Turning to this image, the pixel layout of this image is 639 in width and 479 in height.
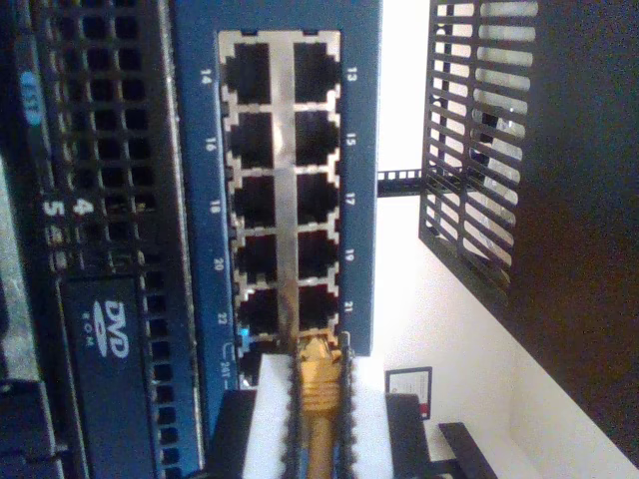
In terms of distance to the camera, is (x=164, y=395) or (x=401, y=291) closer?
(x=164, y=395)

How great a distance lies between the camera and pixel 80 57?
0.369 ft

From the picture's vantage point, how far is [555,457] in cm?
345.7

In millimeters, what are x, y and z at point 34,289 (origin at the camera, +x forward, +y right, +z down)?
(126, -60, 11)

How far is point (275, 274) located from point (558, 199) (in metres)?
0.253

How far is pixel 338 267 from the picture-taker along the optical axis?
0.151 m

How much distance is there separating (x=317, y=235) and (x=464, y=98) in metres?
0.364

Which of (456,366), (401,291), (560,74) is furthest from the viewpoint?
(456,366)

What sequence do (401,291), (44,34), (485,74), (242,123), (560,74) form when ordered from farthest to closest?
(401,291), (485,74), (560,74), (242,123), (44,34)

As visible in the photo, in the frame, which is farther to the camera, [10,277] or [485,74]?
[485,74]

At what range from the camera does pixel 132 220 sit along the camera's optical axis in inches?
4.95

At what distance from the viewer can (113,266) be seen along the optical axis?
5.05 inches

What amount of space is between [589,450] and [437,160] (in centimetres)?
306.9

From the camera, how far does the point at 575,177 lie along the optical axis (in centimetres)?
33.5

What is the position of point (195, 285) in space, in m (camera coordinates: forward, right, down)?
(0.144, -0.031, 0.011)

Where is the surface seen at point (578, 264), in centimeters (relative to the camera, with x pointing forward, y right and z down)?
(33.8, 13.9, 1.5)

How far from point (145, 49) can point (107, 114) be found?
0.048ft

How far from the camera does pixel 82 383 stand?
0.135 m

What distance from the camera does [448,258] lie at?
21.18 inches

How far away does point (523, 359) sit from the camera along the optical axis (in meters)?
3.794

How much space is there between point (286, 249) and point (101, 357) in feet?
0.156

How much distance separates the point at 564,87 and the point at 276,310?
0.839 feet
